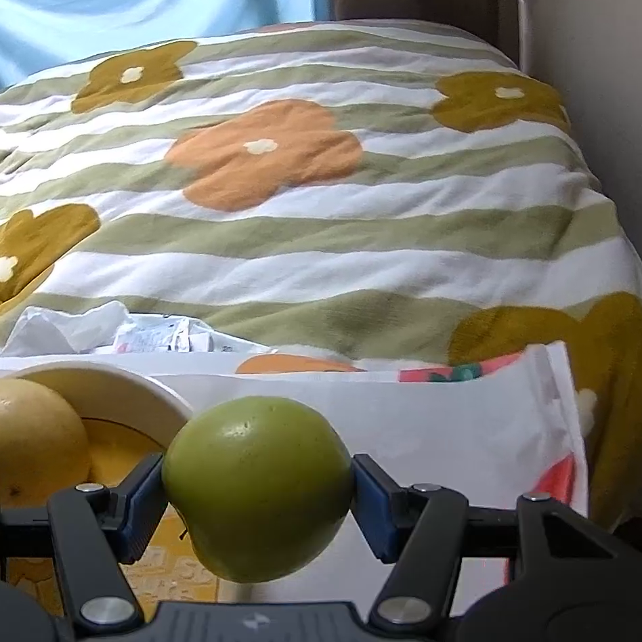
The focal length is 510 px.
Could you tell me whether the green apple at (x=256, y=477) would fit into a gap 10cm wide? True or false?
true
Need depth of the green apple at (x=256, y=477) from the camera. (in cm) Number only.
11.3
